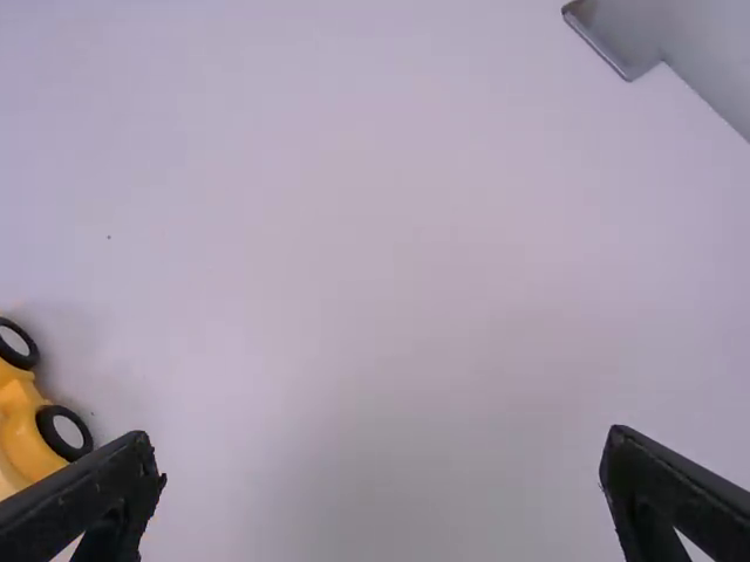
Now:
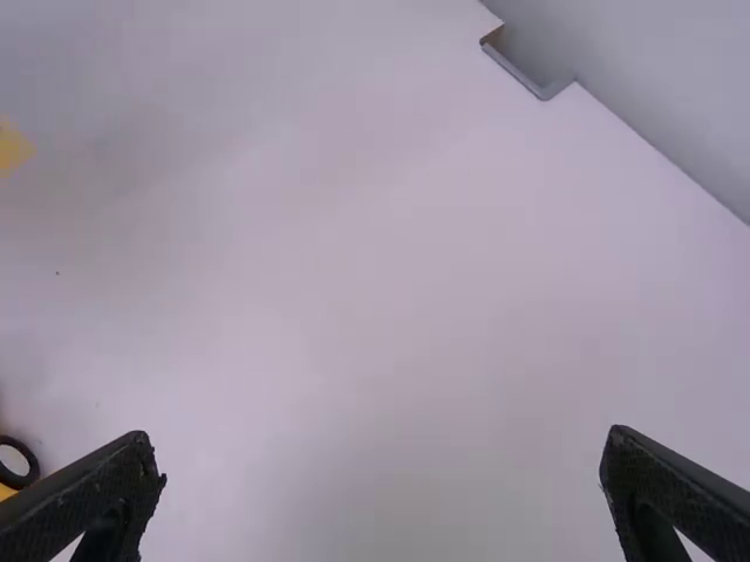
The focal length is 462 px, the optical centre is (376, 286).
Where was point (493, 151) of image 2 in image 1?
[572, 134]
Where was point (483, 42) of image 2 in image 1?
[565, 11]
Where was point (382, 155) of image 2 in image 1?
[453, 131]
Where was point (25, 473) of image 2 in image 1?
[79, 445]
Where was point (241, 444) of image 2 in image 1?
[297, 430]
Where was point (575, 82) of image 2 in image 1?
[663, 62]
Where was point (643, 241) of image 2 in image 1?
[728, 244]
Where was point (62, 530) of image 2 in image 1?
on the gripper
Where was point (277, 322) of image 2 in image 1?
[337, 305]
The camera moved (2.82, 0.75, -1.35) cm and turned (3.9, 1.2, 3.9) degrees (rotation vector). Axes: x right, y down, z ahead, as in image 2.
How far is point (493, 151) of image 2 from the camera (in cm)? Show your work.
In image 1: (572, 134)
Lens distortion: small
Without the rotation = (572, 134) rotated by (-3.9, -1.2, -3.9) degrees = (547, 157)
Parallax in x = 547 - 493 = 54 px
Pixels from centre = 547 - 376 = 171 px
Depth = (focal length * move right - pixels from centre * move ahead) / parallax = (462 * 2.82 - 171 * (-1.35)) / 54 = (1302.84 - (-230.85)) / 54 = 1533.69 / 54 = 28.4 cm
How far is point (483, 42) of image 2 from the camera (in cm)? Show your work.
In image 1: (565, 11)
Lens distortion: small
Without the rotation = (565, 11) rotated by (-3.9, -1.2, -3.9) degrees = (530, 43)
Parallax in x = 530 - 483 = 47 px
Pixels from centre = 530 - 376 = 154 px
Depth = (focal length * move right - pixels from centre * move ahead) / parallax = (462 * 2.82 - 154 * (-1.35)) / 47 = (1302.84 - (-207.9)) / 47 = 1510.74 / 47 = 32.1 cm
